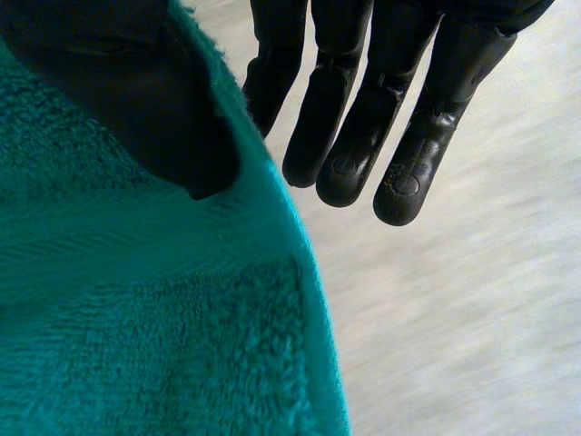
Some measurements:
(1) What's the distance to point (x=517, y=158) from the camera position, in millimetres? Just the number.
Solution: 574
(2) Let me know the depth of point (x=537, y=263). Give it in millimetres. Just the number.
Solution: 577
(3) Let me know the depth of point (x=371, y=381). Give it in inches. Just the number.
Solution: 21.1
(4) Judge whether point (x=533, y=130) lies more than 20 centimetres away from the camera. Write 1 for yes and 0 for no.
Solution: 1
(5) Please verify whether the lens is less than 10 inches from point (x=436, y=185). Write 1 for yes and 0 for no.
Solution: 0
